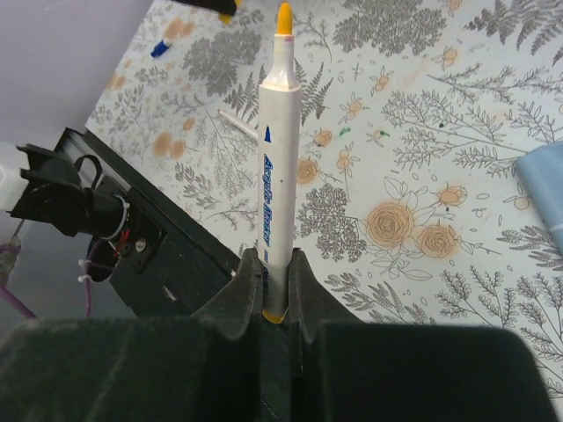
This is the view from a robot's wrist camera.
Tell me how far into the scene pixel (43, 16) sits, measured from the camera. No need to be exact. About 58cm.
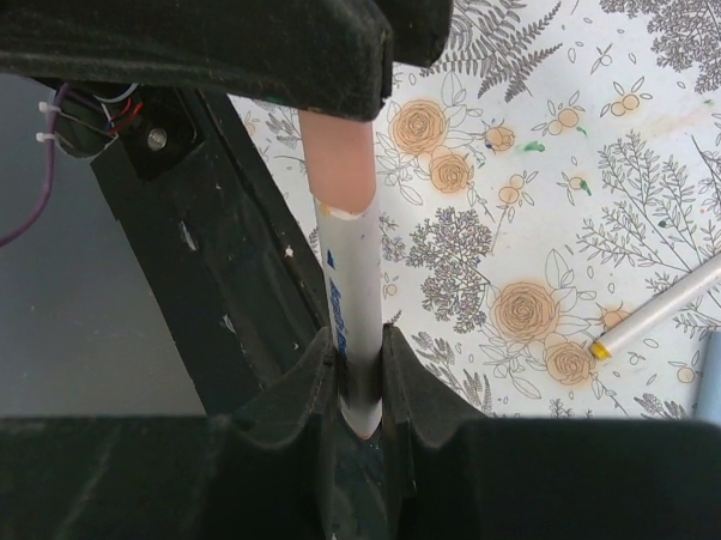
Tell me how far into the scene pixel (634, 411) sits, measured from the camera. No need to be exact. About 28cm.
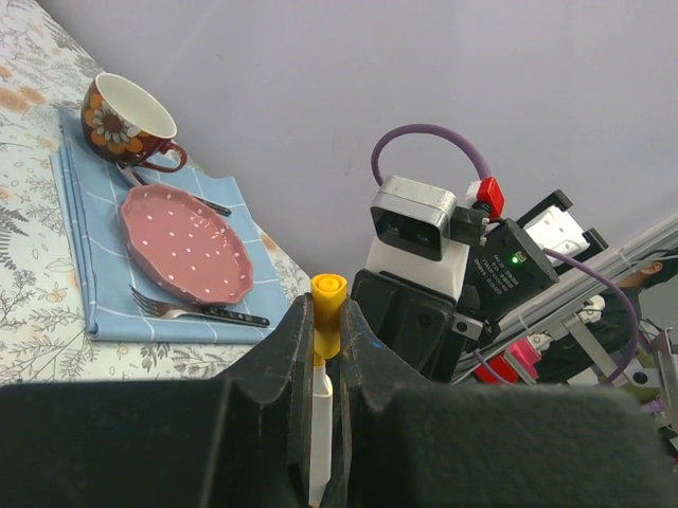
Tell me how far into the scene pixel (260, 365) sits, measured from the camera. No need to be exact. About 9cm.
